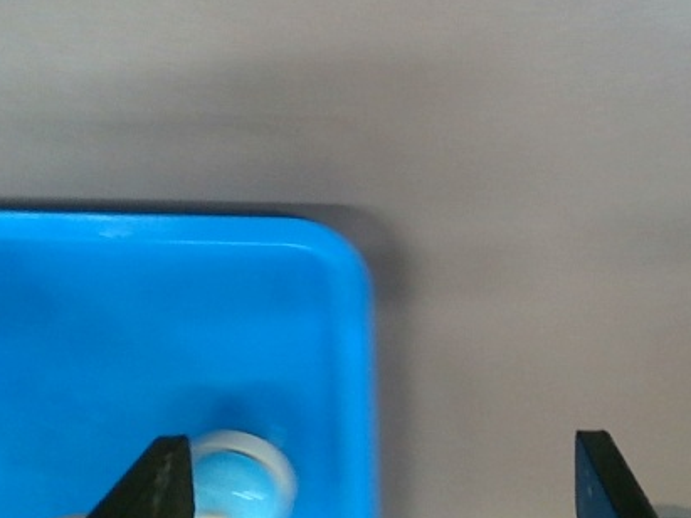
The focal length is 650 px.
From the tips of the fingers, how far forward along the approach axis is the blue tray at (125, 330)?
A: 40.4 centimetres B: 28.0 centimetres C: 19.4 centimetres D: 58.3 centimetres
C: 19.4 centimetres
Is the blue tray at (125, 330) right of the gripper or left of it?
A: right B: left
B: left
